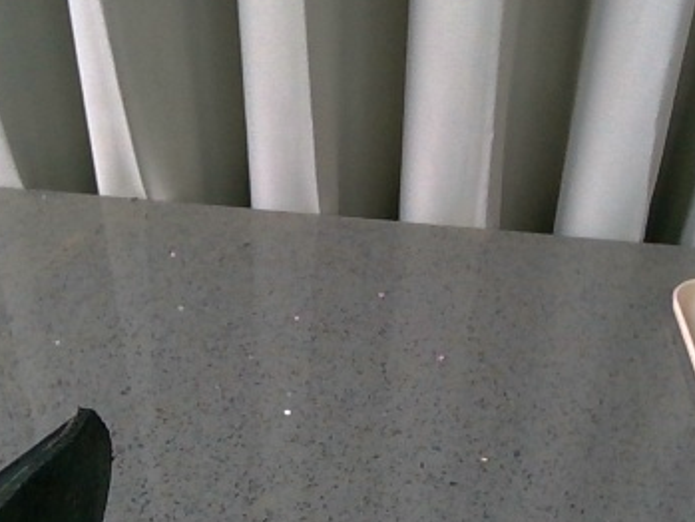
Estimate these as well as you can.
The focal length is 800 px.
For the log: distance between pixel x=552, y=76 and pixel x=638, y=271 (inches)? 6.5 inches.
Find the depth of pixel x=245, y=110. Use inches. 26.4 inches.
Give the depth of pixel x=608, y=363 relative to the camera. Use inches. 20.1 inches.
